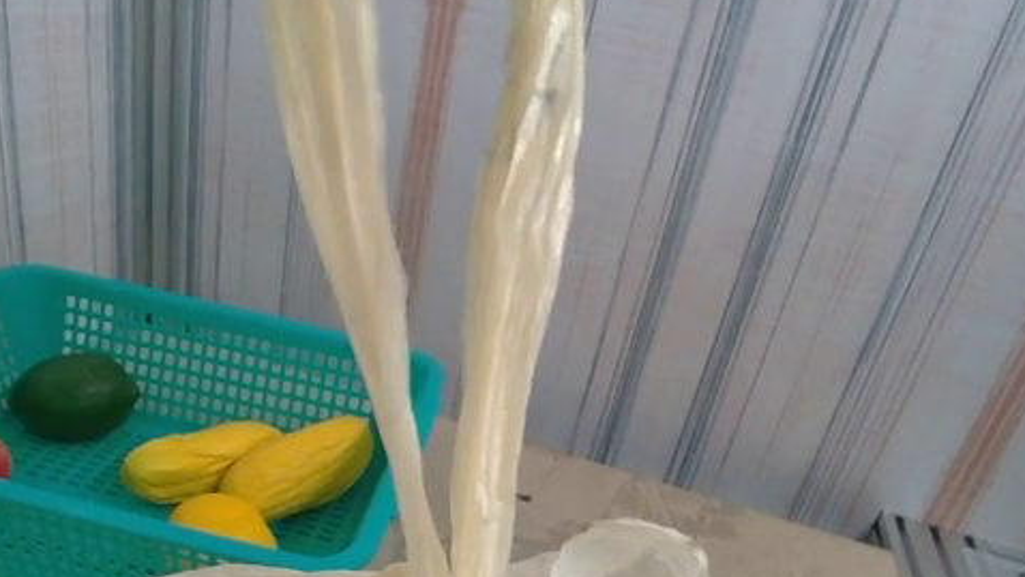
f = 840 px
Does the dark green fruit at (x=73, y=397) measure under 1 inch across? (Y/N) N
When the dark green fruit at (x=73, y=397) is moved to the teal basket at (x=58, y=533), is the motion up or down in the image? Down
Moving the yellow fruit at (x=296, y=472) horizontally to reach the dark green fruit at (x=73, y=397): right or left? Left
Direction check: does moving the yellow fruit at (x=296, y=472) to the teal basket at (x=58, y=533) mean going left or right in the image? Left
